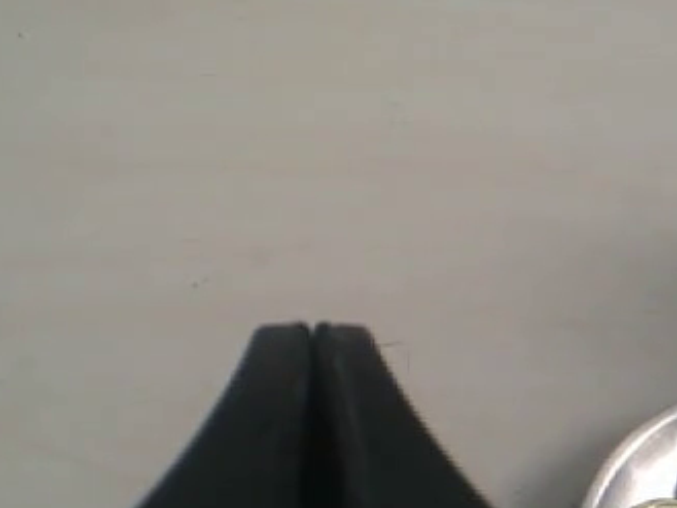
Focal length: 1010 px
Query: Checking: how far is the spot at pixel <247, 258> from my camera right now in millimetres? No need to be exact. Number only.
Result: 411
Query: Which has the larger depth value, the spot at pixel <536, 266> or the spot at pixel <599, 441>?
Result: spot at pixel <536, 266>
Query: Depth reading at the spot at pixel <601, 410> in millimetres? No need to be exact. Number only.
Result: 370
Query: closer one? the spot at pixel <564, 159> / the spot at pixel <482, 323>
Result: spot at pixel <482, 323>
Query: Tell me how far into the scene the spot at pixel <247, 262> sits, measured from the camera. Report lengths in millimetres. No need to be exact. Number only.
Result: 411
